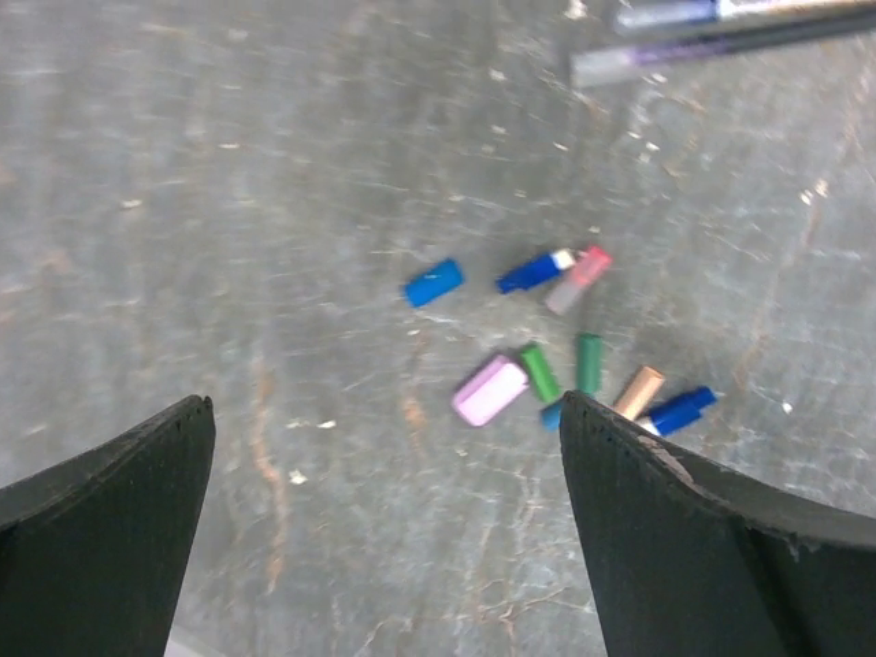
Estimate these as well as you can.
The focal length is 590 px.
In the photo, the pink highlighter at (497, 383) is found to the right of the gripper.
The sideways correction needed to align the end effector with the wide lilac pen at (602, 67) is 10.3 cm right.
Only counting the approach direction, the pink highlighter at (497, 383) is forward of the fingertip plane by 10.3 cm.
Along the tool axis, the wide lilac pen at (602, 67) sits beyond the tool tip by 19.1 cm.
